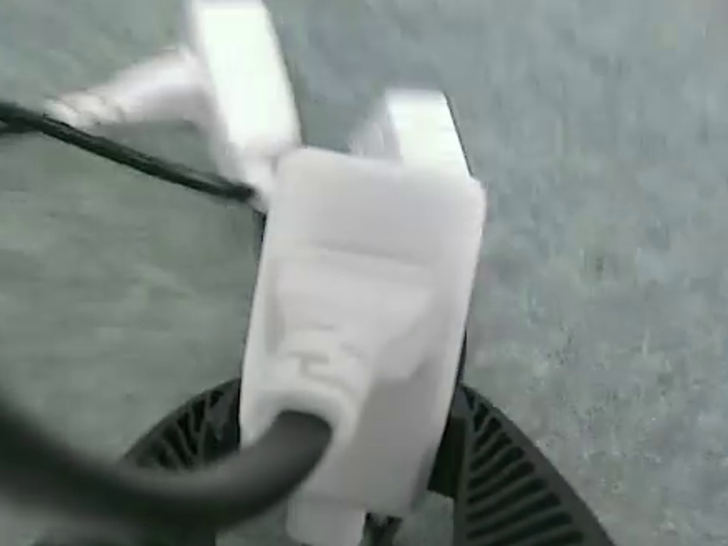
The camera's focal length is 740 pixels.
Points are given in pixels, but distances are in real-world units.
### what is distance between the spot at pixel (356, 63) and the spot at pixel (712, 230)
15.9 cm.

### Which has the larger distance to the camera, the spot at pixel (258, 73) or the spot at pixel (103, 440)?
The spot at pixel (258, 73).

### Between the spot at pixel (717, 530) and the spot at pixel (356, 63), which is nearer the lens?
The spot at pixel (717, 530).

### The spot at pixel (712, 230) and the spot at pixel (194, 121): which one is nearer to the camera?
The spot at pixel (194, 121).

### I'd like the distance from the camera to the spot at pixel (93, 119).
23.2 cm.

